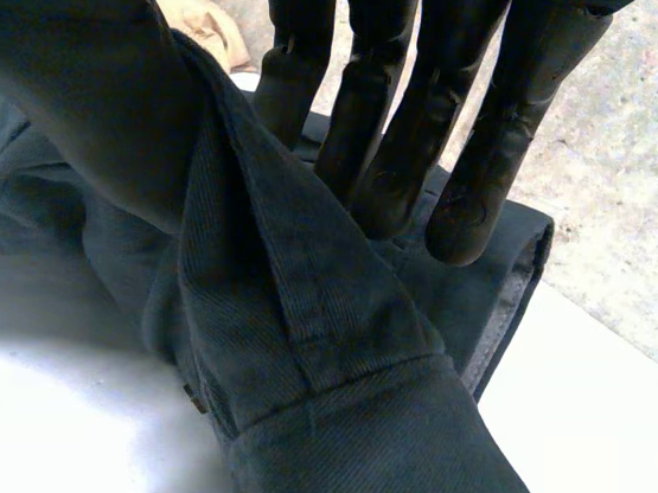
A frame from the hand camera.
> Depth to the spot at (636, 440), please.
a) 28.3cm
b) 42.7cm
b
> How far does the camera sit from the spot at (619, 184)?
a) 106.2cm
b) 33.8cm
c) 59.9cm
c
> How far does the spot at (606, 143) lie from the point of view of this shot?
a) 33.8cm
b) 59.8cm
b
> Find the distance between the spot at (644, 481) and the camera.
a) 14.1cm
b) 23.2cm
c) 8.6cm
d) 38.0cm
d
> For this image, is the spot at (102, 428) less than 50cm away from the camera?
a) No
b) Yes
b
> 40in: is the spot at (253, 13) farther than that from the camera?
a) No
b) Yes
a
